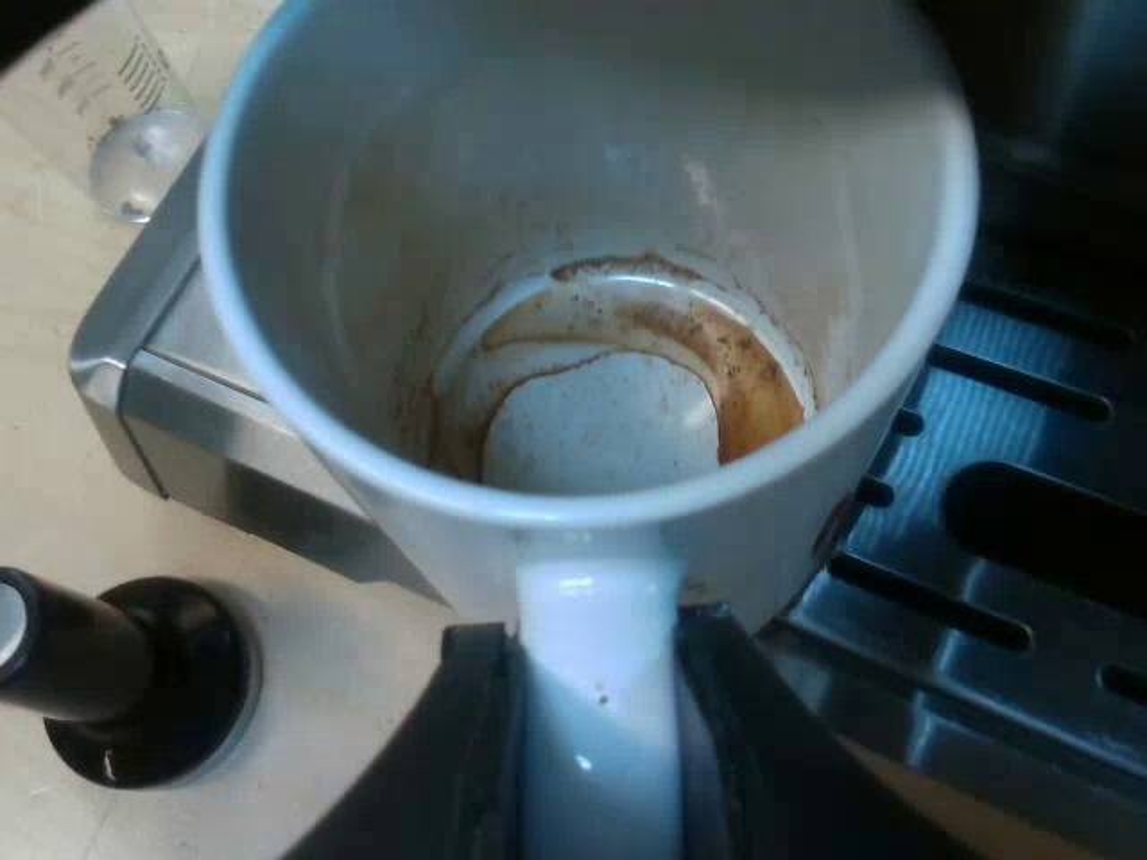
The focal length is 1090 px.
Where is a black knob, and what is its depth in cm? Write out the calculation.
Position in the image: (137, 676)
Endpoints: (119, 785), (131, 581)
Span in the image = sqrt((131 - 119)^2 + (785 - 581)^2) = 204 px
True span: about 4.9 cm
Depth = focal length * true span / span in the image = 1090 * 4.9 / 204 = 26.2 cm
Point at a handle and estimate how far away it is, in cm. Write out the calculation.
Position in the image: (77, 663)
Endpoints: (44, 713), (85, 596)
Span in the image = sqrt((85 - 44)^2 + (713 - 596)^2) = 124 px
True span: about 2.4 cm
Depth = focal length * true span / span in the image = 1090 * 2.4 / 124 = 21.1 cm
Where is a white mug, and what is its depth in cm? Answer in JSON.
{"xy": [762, 160], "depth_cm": 15.7}
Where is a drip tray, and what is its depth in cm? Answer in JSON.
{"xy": [965, 640], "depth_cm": 19.8}
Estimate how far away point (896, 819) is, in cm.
7.2
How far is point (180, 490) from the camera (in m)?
0.264
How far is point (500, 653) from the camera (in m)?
0.101
